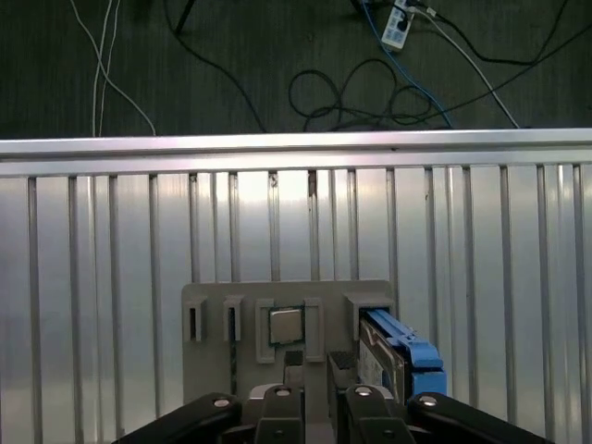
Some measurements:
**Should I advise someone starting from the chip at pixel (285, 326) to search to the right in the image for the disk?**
Yes.

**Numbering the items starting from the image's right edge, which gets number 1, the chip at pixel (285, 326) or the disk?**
The disk.

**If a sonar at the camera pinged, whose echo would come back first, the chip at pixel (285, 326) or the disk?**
The disk.

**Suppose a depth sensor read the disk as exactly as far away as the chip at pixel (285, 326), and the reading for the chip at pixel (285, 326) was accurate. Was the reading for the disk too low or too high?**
Too high.

